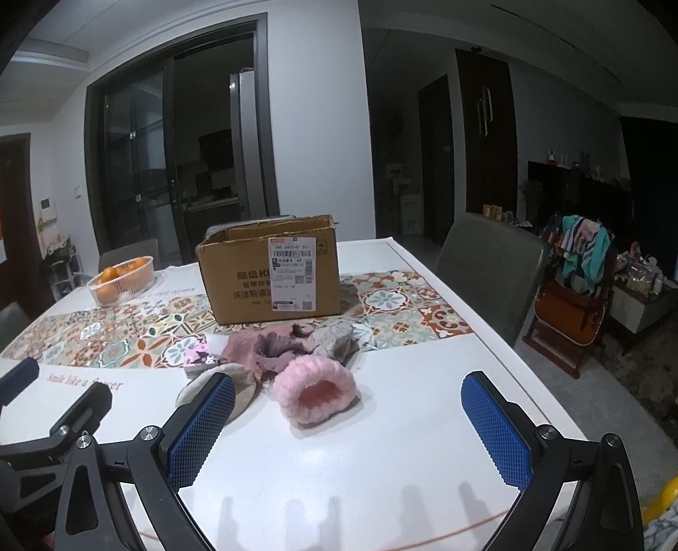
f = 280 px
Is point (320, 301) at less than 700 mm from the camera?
yes
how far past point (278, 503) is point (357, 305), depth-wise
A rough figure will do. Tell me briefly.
Point (357, 305) is farther from the camera than point (278, 503) by 325 mm.
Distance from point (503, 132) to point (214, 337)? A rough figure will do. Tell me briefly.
Measured in 3D, the distance from point (214, 337) to point (503, 132) is 3042 mm.
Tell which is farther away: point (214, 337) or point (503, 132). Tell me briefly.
Of the two, point (214, 337) and point (503, 132), the farther is point (503, 132).
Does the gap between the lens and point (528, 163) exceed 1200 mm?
yes
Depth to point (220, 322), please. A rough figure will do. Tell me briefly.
The distance from the camera to point (220, 322) is 462 mm.
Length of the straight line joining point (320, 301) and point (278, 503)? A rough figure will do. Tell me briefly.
Point (320, 301) and point (278, 503) sit about 322 mm from each other.
